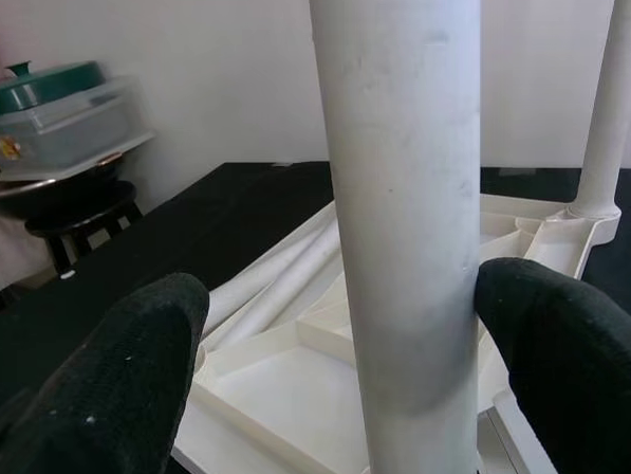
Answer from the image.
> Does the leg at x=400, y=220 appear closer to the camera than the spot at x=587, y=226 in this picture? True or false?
True
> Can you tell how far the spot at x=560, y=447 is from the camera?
0.071 m
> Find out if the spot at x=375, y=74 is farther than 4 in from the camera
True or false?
False
